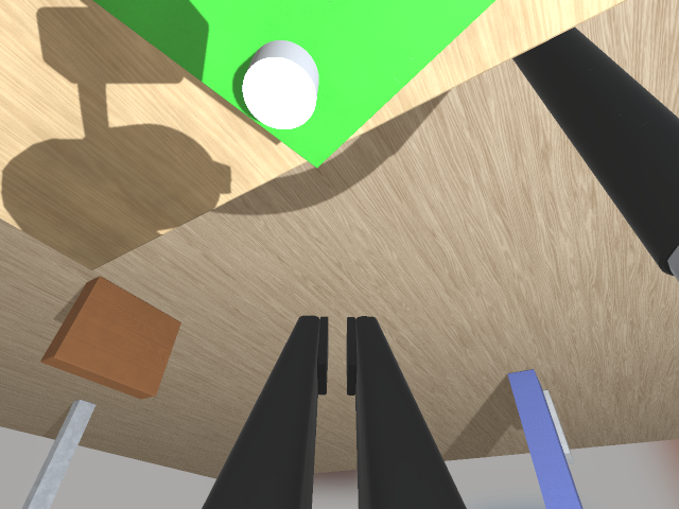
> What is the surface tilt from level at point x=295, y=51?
90 deg
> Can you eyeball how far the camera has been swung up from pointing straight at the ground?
49 deg
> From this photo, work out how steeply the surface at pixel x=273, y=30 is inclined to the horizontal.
0 deg
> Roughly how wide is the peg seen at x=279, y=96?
0.032 meters
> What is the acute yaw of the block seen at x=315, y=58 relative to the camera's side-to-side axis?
43 deg
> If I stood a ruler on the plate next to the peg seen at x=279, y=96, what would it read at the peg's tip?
0.018 meters
